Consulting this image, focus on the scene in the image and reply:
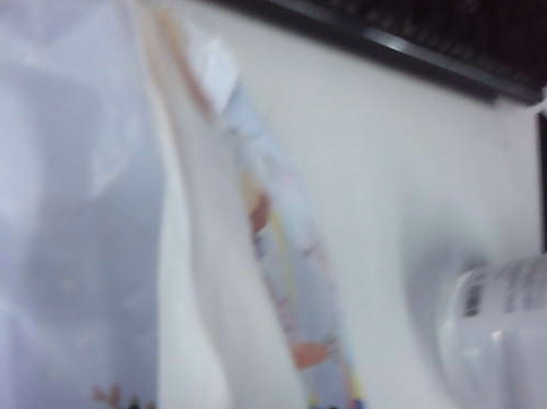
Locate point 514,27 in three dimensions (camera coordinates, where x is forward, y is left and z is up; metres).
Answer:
(0.291, -0.141, 0.103)

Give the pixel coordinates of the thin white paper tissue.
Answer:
[209, 315]

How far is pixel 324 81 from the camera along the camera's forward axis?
0.802 ft

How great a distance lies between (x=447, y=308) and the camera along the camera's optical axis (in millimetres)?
236

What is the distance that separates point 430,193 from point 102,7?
0.19 meters

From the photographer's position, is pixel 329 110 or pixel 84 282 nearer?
pixel 84 282

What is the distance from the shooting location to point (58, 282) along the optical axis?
152mm

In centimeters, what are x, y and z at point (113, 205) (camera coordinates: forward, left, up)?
(16.8, 5.4, 0.0)

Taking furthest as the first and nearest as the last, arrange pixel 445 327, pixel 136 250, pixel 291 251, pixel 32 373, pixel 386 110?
pixel 386 110 > pixel 445 327 > pixel 291 251 > pixel 136 250 > pixel 32 373

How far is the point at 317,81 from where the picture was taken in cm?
24.2

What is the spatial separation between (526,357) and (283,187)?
4.81 inches

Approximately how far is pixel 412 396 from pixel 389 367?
1.8 cm

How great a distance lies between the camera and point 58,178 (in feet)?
0.53

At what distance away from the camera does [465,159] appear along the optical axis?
11.96 inches

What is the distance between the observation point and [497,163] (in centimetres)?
32.6

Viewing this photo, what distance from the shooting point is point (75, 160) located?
0.545ft

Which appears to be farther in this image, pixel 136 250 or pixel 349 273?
pixel 349 273

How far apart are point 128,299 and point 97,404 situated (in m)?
0.03
